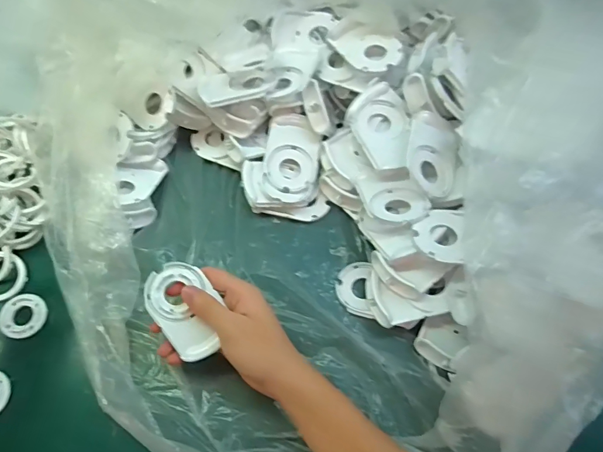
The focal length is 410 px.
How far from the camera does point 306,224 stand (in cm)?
45.7

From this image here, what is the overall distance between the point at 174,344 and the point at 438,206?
0.900ft

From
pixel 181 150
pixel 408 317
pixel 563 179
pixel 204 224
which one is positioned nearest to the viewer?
pixel 563 179

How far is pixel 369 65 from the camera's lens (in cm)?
46.9

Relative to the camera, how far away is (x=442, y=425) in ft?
1.115

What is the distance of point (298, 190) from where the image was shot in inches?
17.84

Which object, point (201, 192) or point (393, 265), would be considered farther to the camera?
point (201, 192)

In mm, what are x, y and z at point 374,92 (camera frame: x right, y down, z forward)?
(72, -135, 464)

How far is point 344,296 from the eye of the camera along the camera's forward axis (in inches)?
16.44

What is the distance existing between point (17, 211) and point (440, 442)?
455 millimetres

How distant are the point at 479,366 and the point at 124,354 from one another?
30.1cm

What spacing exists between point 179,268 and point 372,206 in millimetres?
192

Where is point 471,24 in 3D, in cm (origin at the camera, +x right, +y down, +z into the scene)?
(16.9, -20.2, 48.3)

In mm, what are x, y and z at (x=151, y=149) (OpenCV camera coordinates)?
(-166, -82, 450)

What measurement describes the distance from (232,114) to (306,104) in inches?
3.08

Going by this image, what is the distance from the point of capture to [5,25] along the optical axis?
46.0 cm

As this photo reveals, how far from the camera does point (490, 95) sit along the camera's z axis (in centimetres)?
40.5

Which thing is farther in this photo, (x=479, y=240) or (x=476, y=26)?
(x=476, y=26)

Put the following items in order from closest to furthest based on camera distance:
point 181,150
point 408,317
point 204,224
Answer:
1. point 408,317
2. point 204,224
3. point 181,150

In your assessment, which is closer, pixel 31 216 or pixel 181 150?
pixel 31 216

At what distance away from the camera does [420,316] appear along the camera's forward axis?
0.387 meters

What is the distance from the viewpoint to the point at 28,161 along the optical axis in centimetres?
41.7
